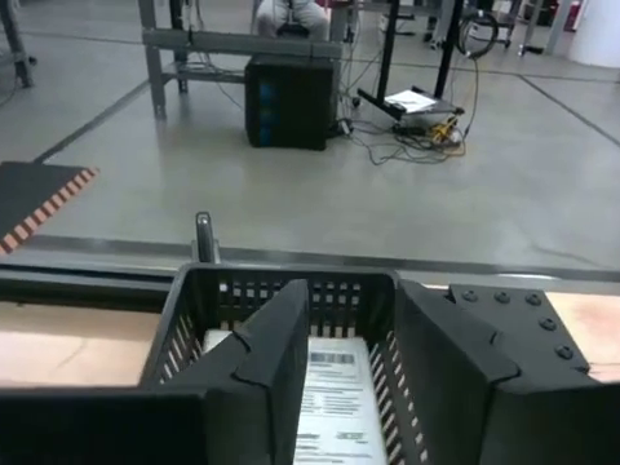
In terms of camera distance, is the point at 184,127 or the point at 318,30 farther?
the point at 318,30

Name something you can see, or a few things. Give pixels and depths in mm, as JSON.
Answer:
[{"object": "black square box", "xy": [335, 375], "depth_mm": 208}]

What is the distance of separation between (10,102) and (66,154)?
2.900 feet

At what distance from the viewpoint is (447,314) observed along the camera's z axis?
8.3cm

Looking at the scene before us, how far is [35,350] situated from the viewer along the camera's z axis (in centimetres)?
22.8

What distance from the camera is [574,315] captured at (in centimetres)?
28.1

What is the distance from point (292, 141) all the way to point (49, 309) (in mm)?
2331

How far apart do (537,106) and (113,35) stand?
4065 millimetres

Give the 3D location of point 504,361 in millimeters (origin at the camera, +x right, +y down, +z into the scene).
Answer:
(30, 20, 65)

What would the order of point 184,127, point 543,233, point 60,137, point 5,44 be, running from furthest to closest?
point 5,44 > point 184,127 > point 60,137 > point 543,233

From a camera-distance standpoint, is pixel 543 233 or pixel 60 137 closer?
pixel 543 233

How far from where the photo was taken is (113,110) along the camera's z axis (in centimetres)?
276.4

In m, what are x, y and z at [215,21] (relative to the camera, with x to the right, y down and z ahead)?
(-0.706, -1.573, 3.118)

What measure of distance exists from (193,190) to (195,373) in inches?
80.80

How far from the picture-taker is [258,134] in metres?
2.470

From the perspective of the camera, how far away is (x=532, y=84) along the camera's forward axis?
409.3cm

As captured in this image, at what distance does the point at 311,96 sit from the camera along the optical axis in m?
2.370

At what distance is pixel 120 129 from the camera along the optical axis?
2513 millimetres
